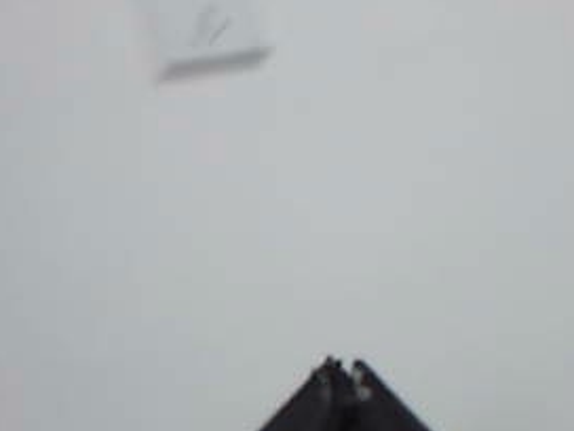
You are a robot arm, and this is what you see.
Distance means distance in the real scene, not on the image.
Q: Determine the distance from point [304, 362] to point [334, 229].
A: 113 millimetres
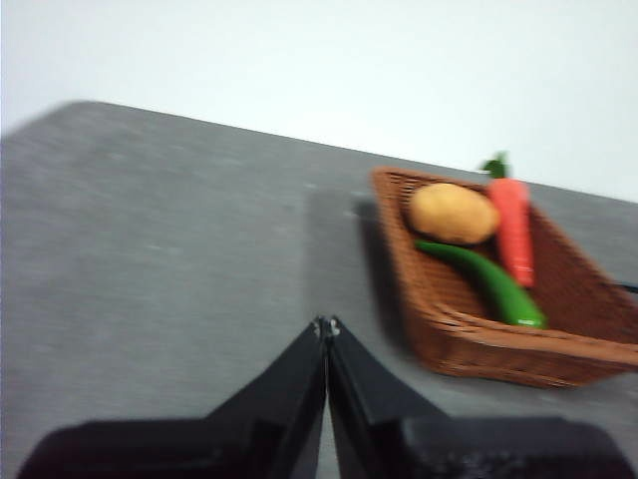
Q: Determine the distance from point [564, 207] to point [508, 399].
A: 534 millimetres
